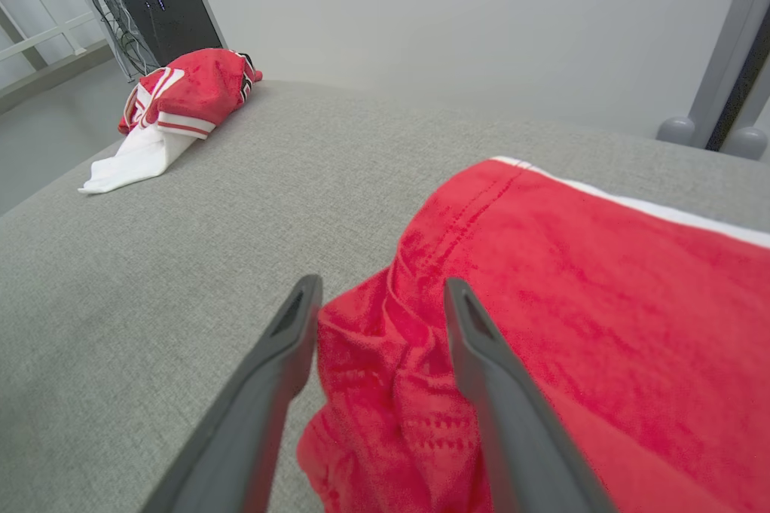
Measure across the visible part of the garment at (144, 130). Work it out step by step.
True span ≈ 19.9 cm
Edges: (92, 172), (241, 53)
Apparent span = √((241 - 92)² + (172 - 53)²) = 191 px
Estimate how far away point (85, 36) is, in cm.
235.8
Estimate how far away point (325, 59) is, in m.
0.759
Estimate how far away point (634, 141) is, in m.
0.261
